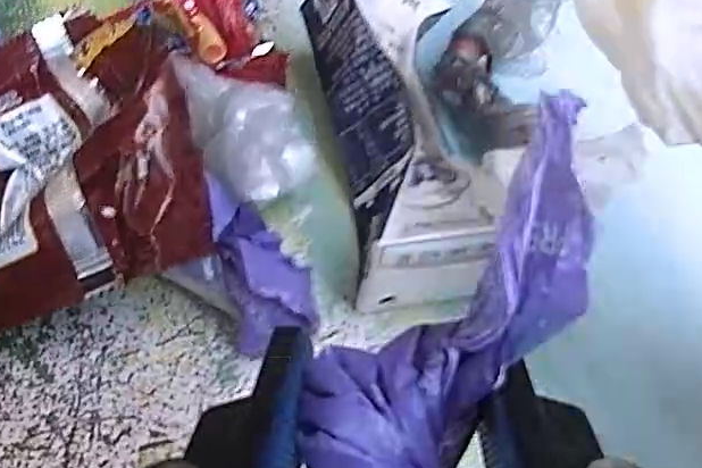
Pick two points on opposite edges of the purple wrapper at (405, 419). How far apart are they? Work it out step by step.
Physical size ≈ 2.8 cm
Edges: (310, 365), (462, 452)
Size in the image = √((462 − 310)² + (452 − 365)²) = 175 px
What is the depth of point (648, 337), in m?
0.23
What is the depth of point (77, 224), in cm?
17.1
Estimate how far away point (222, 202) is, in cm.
19.2
